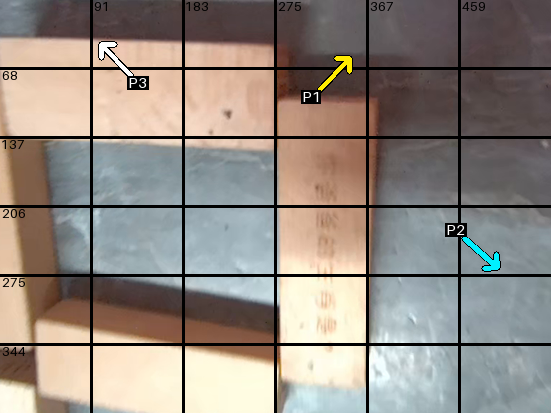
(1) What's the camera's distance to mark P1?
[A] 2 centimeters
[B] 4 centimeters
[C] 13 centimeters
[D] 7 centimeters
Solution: C
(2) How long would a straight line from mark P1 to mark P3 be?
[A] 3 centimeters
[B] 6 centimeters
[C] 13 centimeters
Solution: B
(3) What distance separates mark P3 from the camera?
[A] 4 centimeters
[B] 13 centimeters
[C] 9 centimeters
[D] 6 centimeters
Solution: B
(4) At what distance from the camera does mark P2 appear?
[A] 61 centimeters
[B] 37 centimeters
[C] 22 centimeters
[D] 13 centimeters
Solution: D
